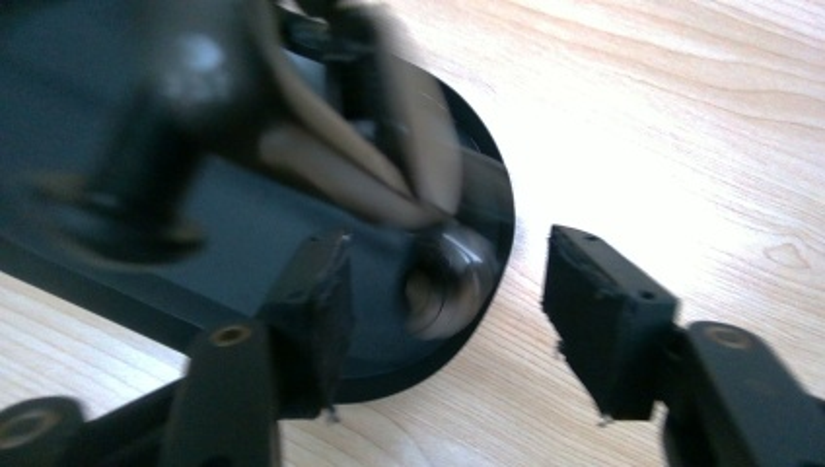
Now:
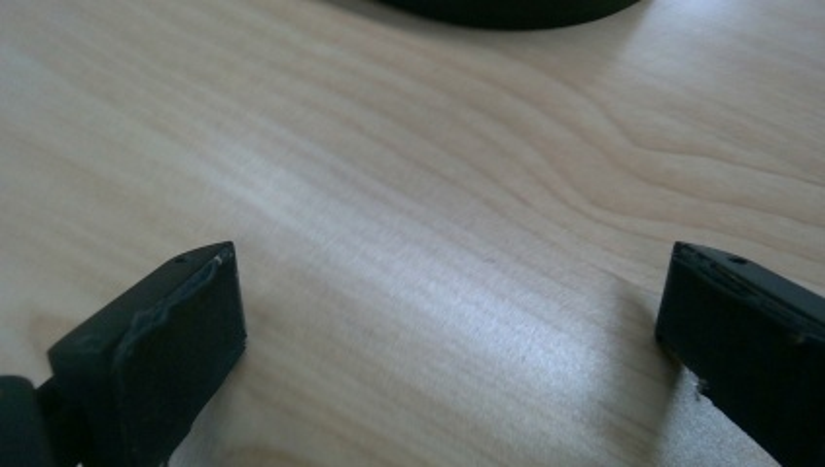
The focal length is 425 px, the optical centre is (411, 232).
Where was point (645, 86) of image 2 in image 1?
[445, 420]
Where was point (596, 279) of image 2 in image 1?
out of view
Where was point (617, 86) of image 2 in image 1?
[427, 421]
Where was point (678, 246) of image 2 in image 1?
on the gripper
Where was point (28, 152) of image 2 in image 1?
out of view
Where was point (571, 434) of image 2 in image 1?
out of view
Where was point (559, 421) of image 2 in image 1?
out of view
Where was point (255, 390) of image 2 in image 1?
out of view
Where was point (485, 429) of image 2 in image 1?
out of view
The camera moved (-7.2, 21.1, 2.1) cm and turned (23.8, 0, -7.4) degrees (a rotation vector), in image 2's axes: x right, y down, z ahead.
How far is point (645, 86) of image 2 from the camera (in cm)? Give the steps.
Match in image 1: (445, 420)
Lens distortion: small
Corrected for the turn = (445, 420) rotated by (-23.8, 0, 7.4) degrees = (410, 702)
Shift in y = 702 - 86 = 616 px
Pixels from centre = 702 - 232 = 470 px
Depth = (focal length * move down - pixels from centre * move ahead) / shift = (425 * 21.1 - 470 * 2.1) / 616 = (8967.5 - 987) / 616 = 7980.5 / 616 = 13.0 cm
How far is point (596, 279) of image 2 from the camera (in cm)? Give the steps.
Match in image 1: out of view, so can't triangulate
Depth ≈ 10.3 cm
